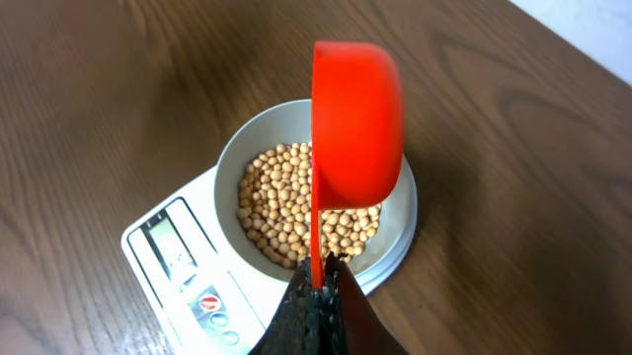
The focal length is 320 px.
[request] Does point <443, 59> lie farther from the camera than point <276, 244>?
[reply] yes
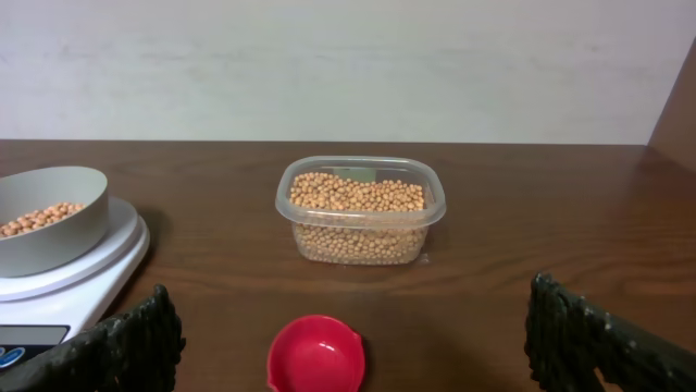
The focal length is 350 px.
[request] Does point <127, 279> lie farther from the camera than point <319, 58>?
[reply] no
